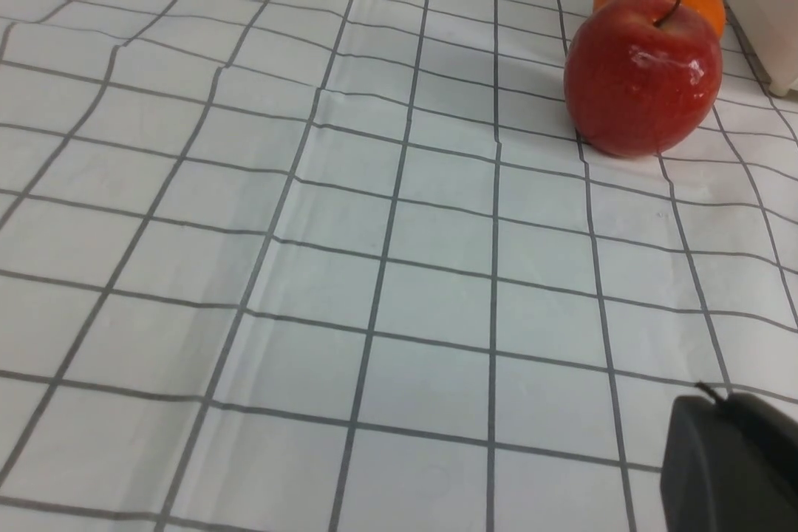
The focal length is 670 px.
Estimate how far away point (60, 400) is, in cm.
18.4
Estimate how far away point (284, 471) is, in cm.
18.6
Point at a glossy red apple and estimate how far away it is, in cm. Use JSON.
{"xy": [643, 78], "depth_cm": 29.0}
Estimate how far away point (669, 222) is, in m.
0.31
